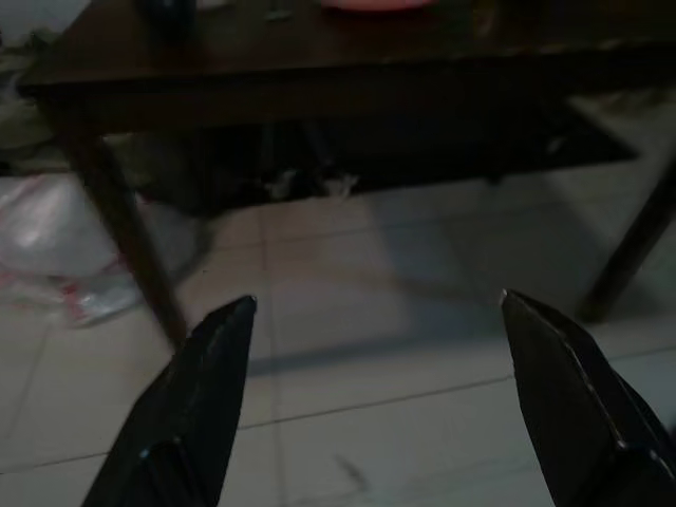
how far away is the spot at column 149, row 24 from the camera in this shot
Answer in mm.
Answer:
540 millimeters.
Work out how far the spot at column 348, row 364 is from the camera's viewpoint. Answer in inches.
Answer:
36.4 inches.
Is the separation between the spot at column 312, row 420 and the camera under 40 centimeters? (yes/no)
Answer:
No.
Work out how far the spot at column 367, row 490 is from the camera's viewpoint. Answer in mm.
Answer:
754 millimeters.
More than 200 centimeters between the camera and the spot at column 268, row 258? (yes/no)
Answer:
No.
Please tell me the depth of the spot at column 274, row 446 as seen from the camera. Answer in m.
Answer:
0.803 meters.
